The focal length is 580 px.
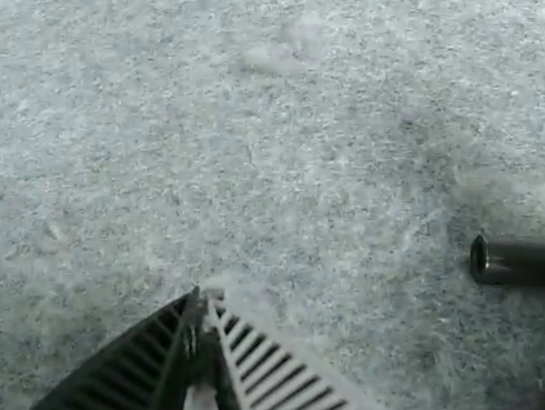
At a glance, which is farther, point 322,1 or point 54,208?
point 322,1

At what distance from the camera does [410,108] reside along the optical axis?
277 mm

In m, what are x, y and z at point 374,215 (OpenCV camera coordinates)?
(0.041, 0.005, 0.239)

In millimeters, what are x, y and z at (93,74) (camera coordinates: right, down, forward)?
(-95, -69, 305)

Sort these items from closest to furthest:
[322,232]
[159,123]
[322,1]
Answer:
[322,232] → [159,123] → [322,1]

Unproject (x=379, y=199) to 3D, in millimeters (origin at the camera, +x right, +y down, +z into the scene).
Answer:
(44, -2, 244)

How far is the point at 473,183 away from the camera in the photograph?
247 millimetres

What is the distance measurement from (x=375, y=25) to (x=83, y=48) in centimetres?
16.0

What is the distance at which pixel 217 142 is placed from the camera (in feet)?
0.882

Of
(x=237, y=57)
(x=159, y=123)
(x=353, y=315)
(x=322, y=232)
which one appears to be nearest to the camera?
(x=353, y=315)

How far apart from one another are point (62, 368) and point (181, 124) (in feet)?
0.416

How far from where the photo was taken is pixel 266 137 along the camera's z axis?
0.885 feet

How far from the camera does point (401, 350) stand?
0.664 ft

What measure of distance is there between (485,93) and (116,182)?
0.575 ft

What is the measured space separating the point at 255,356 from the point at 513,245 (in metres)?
0.137

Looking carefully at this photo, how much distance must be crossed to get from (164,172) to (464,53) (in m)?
0.161

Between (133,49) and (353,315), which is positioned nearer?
(353,315)

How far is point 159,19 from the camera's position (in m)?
0.331

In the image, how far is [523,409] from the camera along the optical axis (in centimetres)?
18.9

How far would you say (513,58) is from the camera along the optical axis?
296 mm

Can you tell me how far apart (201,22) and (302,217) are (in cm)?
14.8

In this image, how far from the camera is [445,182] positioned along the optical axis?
24.8 cm
